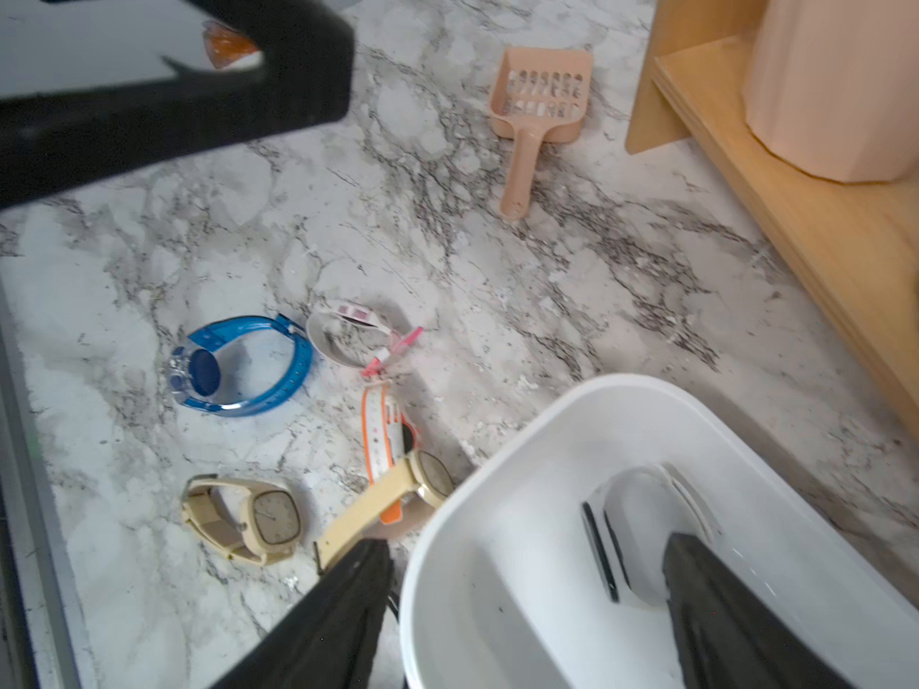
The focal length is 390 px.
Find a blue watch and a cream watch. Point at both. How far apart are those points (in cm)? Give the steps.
Blue watch: pixel (192, 364), depth ≈ 24.3 cm
Cream watch: pixel (261, 541), depth ≈ 19.9 cm
Offset across the image ≈ 11.0 cm
Depth offset = 24.3 - 19.9 = 4.4 cm
Straight-line distance = √(offset across the image² + depth offset²) = √(11.0² + 4.4²) = 11.8 cm
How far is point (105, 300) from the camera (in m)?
0.301
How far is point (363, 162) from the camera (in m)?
0.349
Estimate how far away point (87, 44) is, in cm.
39.1
